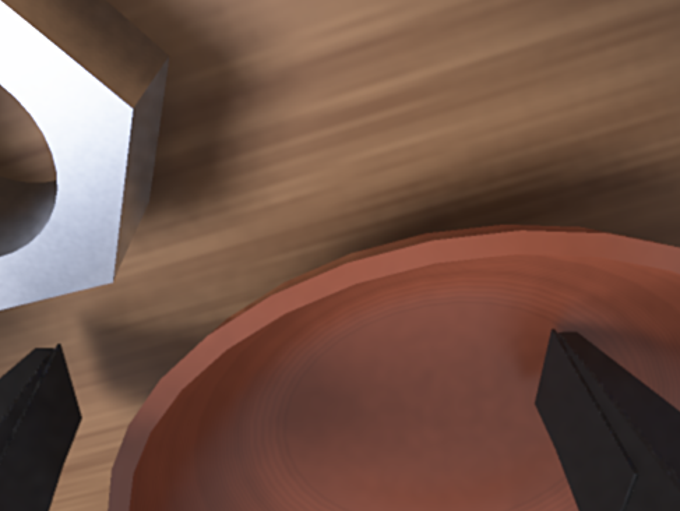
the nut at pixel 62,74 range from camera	58 millimetres
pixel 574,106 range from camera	84 millimetres
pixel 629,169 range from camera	90 millimetres
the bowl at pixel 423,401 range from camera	109 millimetres
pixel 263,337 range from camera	88 millimetres
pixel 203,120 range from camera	82 millimetres
